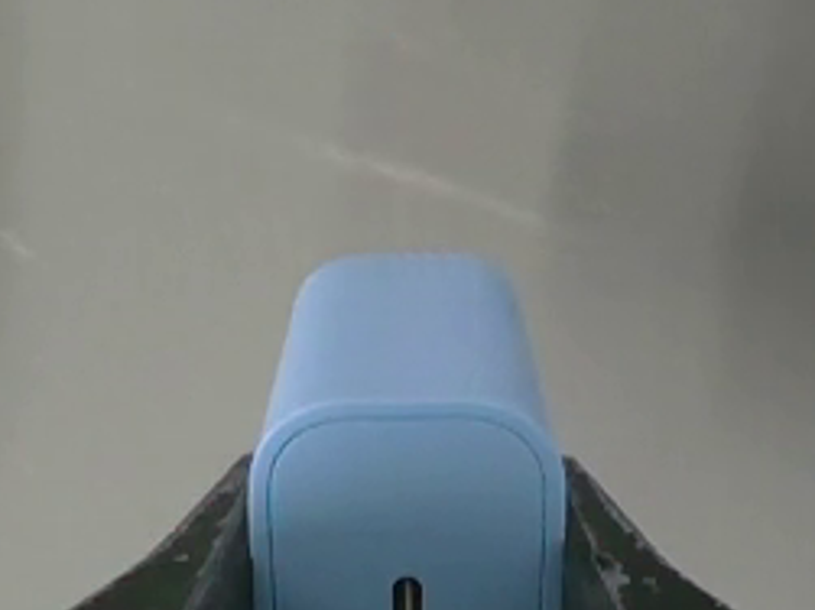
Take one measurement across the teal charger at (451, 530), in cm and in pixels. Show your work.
Real size ≈ 2.8 cm
Opposite edges: (251, 530), (563, 530)
Apparent size = 563 - 251 = 312 px
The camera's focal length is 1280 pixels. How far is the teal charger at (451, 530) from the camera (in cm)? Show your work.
Distance from the camera = focal length * real size / apparent size = 1280 * 2.8 / 312 = 11.5 cm
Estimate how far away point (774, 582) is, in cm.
19.9
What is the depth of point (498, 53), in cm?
19.4
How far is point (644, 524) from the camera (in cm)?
20.7
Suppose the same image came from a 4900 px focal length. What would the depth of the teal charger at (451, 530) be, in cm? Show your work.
Distance from the camera = focal length * real size / apparent size = 4900 * 2.8 / 312 = 44.0 cm
